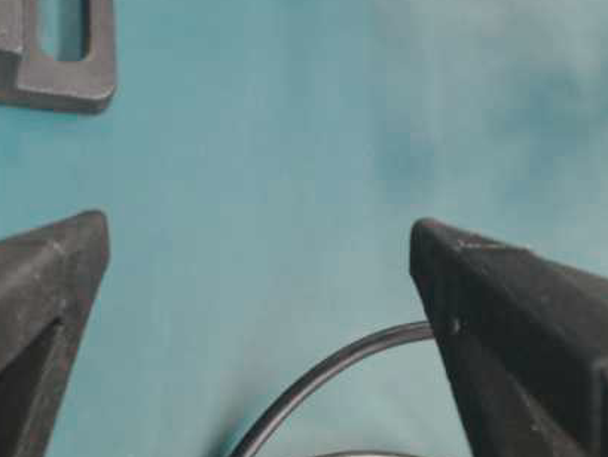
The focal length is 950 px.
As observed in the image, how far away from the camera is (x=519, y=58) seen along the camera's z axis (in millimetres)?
419

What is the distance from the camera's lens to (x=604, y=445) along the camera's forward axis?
0.328ft

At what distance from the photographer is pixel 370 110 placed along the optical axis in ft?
1.197

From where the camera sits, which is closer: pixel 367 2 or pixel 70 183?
pixel 70 183

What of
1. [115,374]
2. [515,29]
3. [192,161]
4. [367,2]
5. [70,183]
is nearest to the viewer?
[115,374]

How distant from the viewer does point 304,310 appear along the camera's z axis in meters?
0.311

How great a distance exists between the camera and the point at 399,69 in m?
0.383

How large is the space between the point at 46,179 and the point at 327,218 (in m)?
0.098

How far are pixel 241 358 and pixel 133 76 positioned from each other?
10.5cm

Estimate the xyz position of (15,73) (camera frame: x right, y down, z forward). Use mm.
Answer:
(-88, -47, 283)

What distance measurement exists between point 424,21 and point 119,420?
0.222 meters

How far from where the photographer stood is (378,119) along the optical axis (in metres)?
0.364

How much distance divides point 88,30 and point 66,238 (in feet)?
0.636

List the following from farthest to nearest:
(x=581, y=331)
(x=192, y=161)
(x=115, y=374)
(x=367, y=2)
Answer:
(x=367, y=2), (x=192, y=161), (x=115, y=374), (x=581, y=331)

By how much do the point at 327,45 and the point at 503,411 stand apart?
0.256 metres

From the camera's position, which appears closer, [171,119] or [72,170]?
[72,170]

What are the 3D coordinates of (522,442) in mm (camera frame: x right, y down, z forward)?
(30, 29, 132)

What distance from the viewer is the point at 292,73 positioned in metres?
0.357

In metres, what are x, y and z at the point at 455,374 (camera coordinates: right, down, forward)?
(0.023, 0.022, 0.148)

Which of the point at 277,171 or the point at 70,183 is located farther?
the point at 277,171

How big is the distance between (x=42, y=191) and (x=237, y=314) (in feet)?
0.236

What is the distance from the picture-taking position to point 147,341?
0.282 m

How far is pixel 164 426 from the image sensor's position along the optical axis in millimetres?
272
